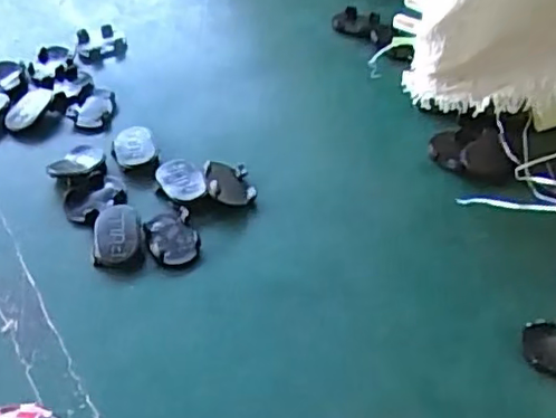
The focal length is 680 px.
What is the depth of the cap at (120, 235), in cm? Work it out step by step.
Edges: (117, 204), (117, 266)
True size ≈ 3.9 cm
Size in the image = 266 - 204 = 62 px
Distance = focal length × true size / size in the image = 680 × 3.9 / 62 = 42.8 cm
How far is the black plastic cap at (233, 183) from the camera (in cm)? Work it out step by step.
Edges: (207, 190), (256, 190)
True size ≈ 3.3 cm
Size in the image = 256 - 207 = 49 px
Distance = focal length × true size / size in the image = 680 × 3.3 / 49 = 45.8 cm
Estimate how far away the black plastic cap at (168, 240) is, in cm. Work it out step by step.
Edges: (161, 212), (184, 267)
True size ≈ 3.7 cm
Size in the image = √((184 - 161)² + (267 - 212)²) = 60 px
Distance = focal length × true size / size in the image = 680 × 3.7 / 60 = 41.9 cm
